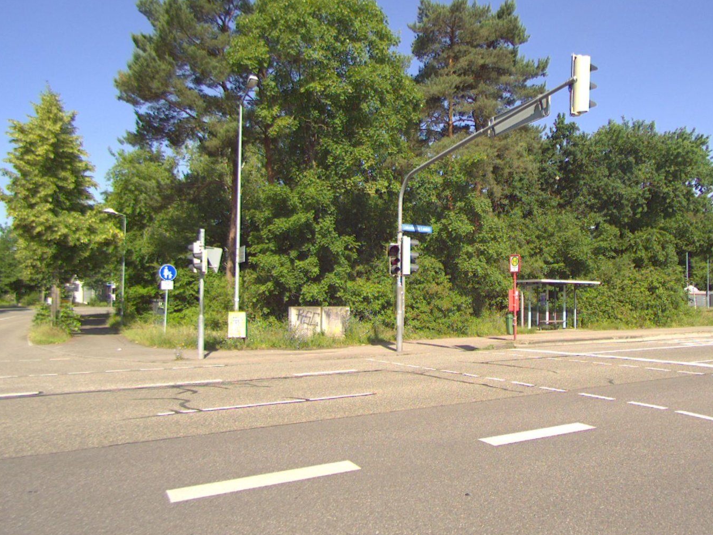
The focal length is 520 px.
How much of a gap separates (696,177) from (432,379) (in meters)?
35.4

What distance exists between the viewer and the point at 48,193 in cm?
2485

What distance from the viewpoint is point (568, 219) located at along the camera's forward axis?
3267 cm

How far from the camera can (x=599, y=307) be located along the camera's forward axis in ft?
91.3

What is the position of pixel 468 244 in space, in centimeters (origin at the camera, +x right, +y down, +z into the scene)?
(505, -99, 2340)

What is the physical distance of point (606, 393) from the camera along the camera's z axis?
7.30 metres

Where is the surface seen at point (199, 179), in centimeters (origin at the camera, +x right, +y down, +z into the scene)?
(-882, -474, 3020)

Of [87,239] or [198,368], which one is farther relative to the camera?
[87,239]

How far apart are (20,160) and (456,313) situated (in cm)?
1969

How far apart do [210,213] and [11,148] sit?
36.7 feet

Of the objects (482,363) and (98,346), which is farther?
(98,346)

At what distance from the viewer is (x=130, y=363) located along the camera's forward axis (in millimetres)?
12697

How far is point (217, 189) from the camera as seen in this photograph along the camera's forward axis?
36.6 metres

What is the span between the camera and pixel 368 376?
9.62 metres

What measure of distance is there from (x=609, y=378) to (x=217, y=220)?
3043 centimetres

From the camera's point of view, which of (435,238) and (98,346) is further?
(435,238)

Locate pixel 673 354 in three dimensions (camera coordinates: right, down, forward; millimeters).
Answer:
(7903, 2087, 12555)

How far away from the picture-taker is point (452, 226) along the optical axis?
2274 centimetres

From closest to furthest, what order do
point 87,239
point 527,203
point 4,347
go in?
point 4,347 < point 87,239 < point 527,203

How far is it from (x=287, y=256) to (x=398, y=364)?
35.8 feet

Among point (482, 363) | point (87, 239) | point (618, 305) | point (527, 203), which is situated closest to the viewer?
point (482, 363)

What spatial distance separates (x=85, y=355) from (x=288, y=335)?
6.16m

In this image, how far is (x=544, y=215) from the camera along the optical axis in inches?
1472
